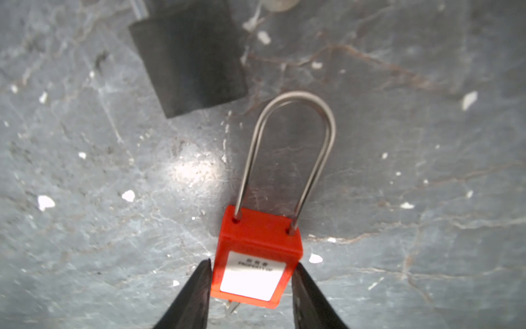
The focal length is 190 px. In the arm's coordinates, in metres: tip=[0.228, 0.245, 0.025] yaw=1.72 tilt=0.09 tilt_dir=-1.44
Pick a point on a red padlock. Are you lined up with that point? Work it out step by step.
Red padlock: at (260, 248)
Going straight down, the gripper lands at: (249, 269)
Gap right in the picture ≈ 0.005 m
Gap up in the picture ≈ 0.018 m
Picture right, in the arm's axes = (cos(yaw), sin(yaw)) = (cos(1.72), sin(1.72)) = (-0.149, 0.989)
Picture up, in the arm's axes = (-sin(yaw), cos(yaw)) = (-0.989, -0.149)
Move = gap right · picture right + gap up · picture up = 0.005 · (-0.149, 0.989) + 0.018 · (-0.989, -0.149) = (-0.019, 0.002) m
Goal = tip + move = (0.228, 0.245) + (-0.019, 0.002) = (0.209, 0.247) m
Distance to move = √((-0.019)² + 0.002²) = 0.019 m
Lined up (within 0.02 m)? 0.019 < 0.02, so yes
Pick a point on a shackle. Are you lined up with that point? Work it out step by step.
Shackle: at (304, 97)
Going straight down, the gripper lands at: (249, 269)
Gap right in the picture ≈ 0.021 m
Gap up in the picture ≈ 0.077 m
Picture right, in the arm's axes = (cos(yaw), sin(yaw)) = (cos(1.72), sin(1.72)) = (-0.149, 0.989)
Picture up, in the arm's axes = (-sin(yaw), cos(yaw)) = (-0.989, -0.149)
Move = gap right · picture right + gap up · picture up = 0.021 · (-0.149, 0.989) + 0.077 · (-0.989, -0.149) = (-0.079, 0.009) m
Goal = tip + move = (0.228, 0.245) + (-0.079, 0.009) = (0.149, 0.254) m
Distance to move = √((-0.079)² + 0.009²) = 0.080 m
Lined up (within 0.02 m)? 0.080 ≥ 0.02, so no
